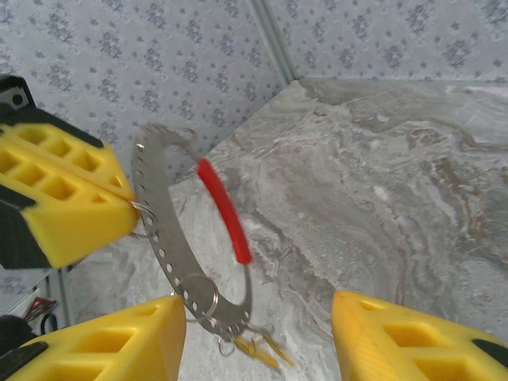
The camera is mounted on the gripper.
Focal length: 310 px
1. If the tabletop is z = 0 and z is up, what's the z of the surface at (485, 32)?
0.064 m
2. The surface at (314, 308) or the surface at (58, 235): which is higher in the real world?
the surface at (58, 235)
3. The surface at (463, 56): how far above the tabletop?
0.028 m
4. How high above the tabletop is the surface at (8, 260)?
0.266 m
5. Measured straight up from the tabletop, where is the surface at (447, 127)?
0.000 m
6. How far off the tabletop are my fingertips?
0.239 m
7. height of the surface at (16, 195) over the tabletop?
0.290 m
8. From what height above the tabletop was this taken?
0.318 m
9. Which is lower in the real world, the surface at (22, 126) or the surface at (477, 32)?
the surface at (477, 32)
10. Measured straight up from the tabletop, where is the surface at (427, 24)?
0.087 m
